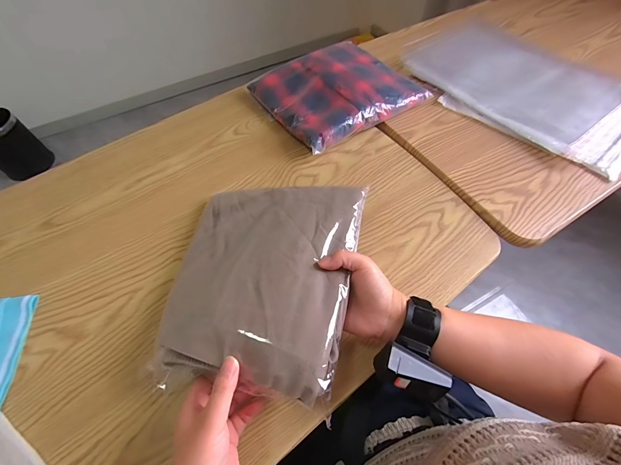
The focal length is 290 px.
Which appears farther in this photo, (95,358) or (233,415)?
(95,358)

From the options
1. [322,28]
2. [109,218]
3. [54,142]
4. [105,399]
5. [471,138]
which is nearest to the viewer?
[105,399]

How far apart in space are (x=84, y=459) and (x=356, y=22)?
2.66 m

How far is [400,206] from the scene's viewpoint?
1.577 feet

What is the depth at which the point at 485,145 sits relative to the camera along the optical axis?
53.8 cm

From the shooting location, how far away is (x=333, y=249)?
1.130ft

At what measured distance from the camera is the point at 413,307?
0.31m

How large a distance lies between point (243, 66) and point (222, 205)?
230.5cm

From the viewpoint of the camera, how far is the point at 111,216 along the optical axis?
0.47m

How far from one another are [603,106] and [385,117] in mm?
419

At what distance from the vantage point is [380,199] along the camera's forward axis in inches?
19.19

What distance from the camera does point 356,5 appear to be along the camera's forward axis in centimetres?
209.8

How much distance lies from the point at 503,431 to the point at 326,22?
268.7 centimetres

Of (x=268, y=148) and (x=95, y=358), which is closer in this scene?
(x=95, y=358)

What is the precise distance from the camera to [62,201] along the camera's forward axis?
0.50 m

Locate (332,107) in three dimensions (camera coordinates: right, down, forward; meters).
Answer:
(0.041, -0.229, 0.538)

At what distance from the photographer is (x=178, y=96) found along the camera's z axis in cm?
205.4

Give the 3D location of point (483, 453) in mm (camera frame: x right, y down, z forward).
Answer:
(122, 156, 207)

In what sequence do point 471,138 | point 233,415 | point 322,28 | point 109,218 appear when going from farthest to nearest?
point 322,28, point 471,138, point 109,218, point 233,415

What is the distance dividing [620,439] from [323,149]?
460mm

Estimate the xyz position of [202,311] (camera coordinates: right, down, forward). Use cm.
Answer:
(-11.5, 8.4, 31.3)

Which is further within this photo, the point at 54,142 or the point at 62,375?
the point at 54,142
